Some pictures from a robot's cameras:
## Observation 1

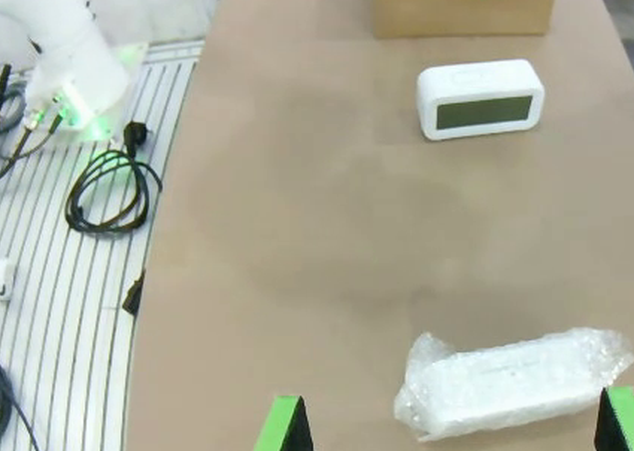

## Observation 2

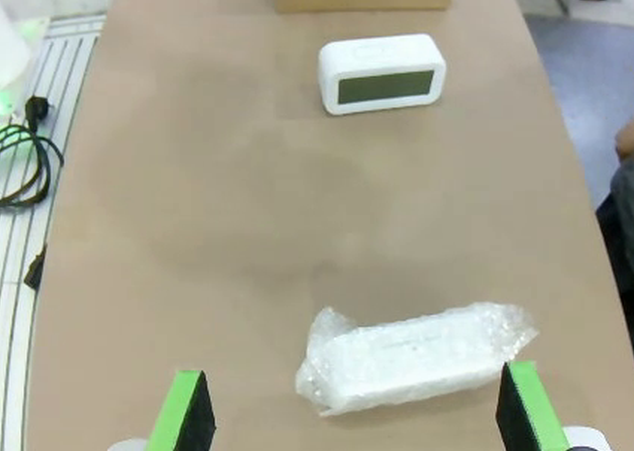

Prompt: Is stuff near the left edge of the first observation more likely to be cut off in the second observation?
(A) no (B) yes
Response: B

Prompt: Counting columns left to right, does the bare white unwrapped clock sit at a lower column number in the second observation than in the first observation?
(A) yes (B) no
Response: A

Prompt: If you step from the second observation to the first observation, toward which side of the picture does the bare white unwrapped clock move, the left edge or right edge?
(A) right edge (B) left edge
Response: A

